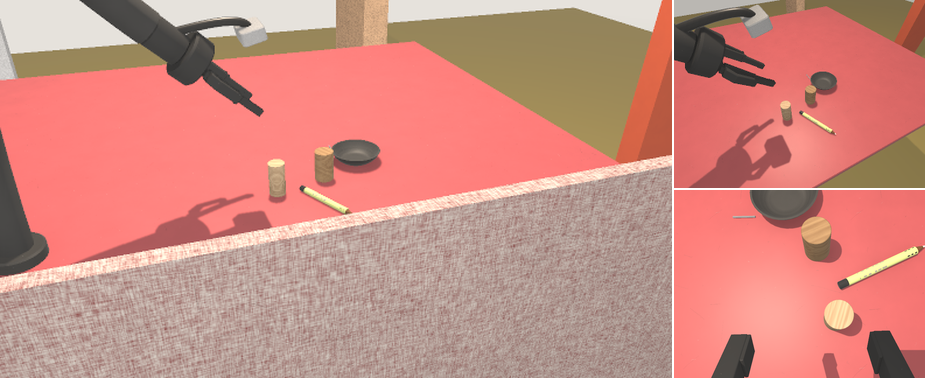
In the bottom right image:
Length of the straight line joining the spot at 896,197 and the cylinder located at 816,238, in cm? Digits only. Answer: 16.7
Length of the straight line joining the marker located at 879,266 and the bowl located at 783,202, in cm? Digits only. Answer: 17.7
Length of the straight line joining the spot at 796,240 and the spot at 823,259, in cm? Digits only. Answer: 5.1
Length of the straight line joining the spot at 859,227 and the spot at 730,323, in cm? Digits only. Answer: 23.2
